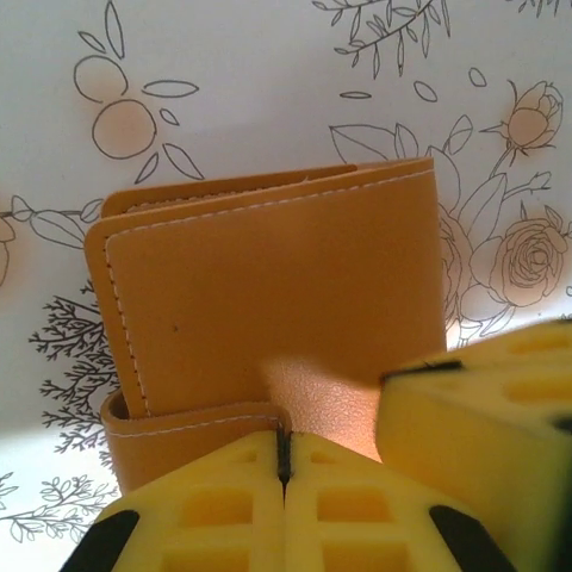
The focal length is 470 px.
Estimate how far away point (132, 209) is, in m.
0.095
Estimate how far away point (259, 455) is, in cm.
8.1
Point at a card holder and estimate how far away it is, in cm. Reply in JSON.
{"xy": [261, 297], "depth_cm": 9.0}
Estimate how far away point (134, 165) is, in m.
0.096
